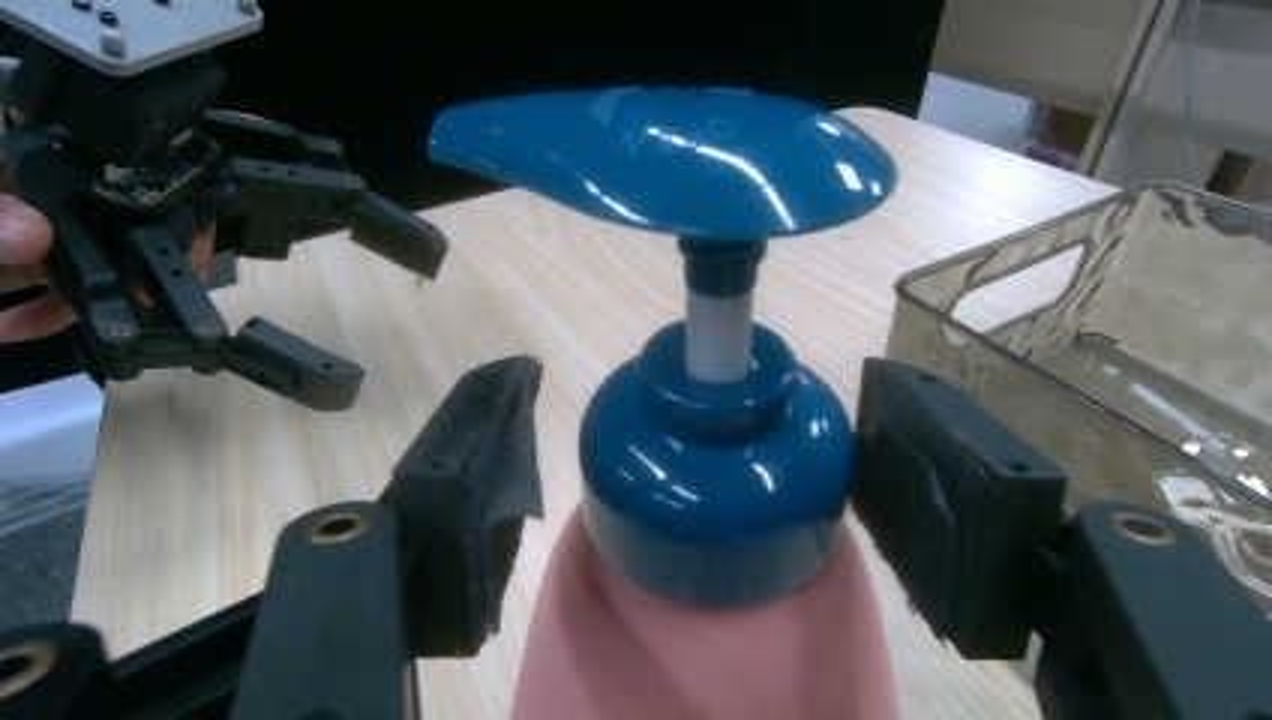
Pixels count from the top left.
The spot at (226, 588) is 0 millimetres above the work surface.
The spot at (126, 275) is 90 millimetres above the work surface.
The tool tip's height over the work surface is 115 millimetres.
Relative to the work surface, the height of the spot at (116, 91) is 141 millimetres.
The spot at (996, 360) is 75 millimetres above the work surface.
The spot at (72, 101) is 140 millimetres above the work surface.
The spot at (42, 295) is 77 millimetres above the work surface.
